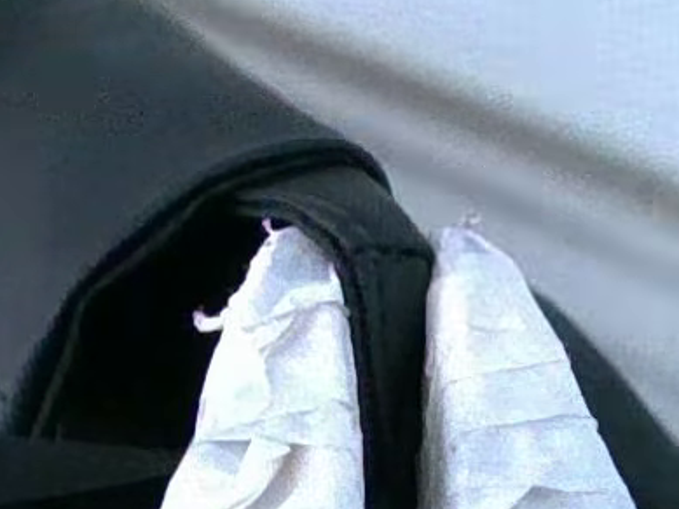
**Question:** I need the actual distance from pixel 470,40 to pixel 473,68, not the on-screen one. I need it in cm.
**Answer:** Roughly 1.2 cm in a straight line.

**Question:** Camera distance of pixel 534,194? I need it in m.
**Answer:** That's 0.442 m.

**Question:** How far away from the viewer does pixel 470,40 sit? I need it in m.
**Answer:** Maybe 0.460 m.

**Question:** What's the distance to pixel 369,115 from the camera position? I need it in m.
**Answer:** It's roughly 0.452 m from the lens.

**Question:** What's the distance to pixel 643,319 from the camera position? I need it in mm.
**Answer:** Somewhere near 427 mm.

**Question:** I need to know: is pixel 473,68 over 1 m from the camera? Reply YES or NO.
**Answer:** NO.

